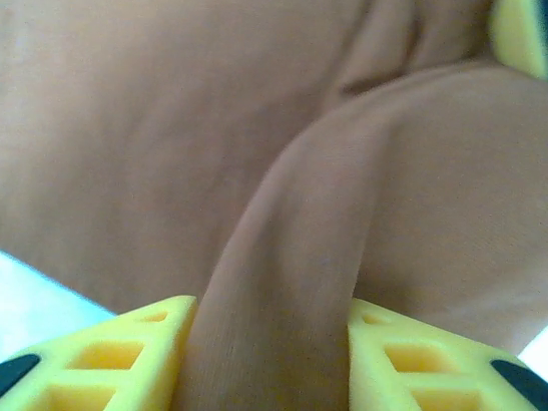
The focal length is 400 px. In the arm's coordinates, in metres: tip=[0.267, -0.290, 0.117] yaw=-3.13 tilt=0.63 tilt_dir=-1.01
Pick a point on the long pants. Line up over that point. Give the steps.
Long pants: at (289, 261)
Going straight down, the gripper lands at: (265, 317)
Offset right in the picture ≈ 0.008 m
Offset up in the picture ≈ 0.014 m
Picture right, in the arm's axes = (cos(yaw), sin(yaw)) = (cos(-3.13), sin(-3.13)) = (-1.000, -0.012)
Picture up, in the arm's axes = (-sin(yaw), cos(yaw)) = (0.012, -1.000)
Move = offset right · picture right + offset up · picture up = 0.008 · (-1.000, -0.012) + 0.014 · (0.012, -1.000) = (-0.008, -0.014) m
Target = tip + move = (0.267, -0.290) + (-0.008, -0.014) = (0.259, -0.304) m
Length of the move = √((-0.008)² + (-0.014)²) = 0.016 m
Lined up already (within 0.02 m)? 0.016 < 0.02, so yes
